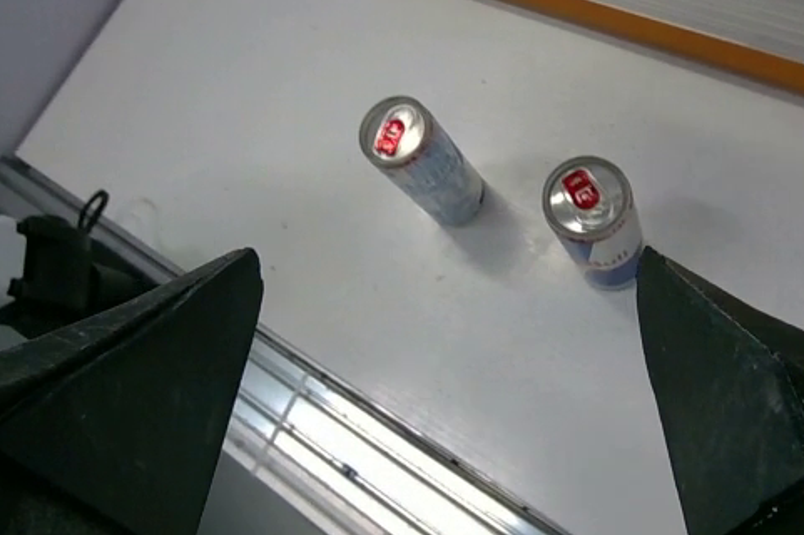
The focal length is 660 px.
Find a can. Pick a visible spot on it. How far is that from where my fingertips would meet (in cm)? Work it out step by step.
Where the fingertips would meet: at (444, 269), depth ≈ 14.9 cm
Can: at (405, 141), depth ≈ 43.3 cm
Forward = object depth - fingertip depth = 43.3 - 14.9 = 28.4 cm
Right of the fingertips ≈ -3.6 cm
Down from the fingertips ≈ -4.9 cm
Distance = √(forward² + right² + down²) = √(28.4² + (-3.6)² + (-4.9)²) = 29.0 cm
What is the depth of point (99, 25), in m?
0.793
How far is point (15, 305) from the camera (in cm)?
48.2
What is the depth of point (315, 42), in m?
0.671
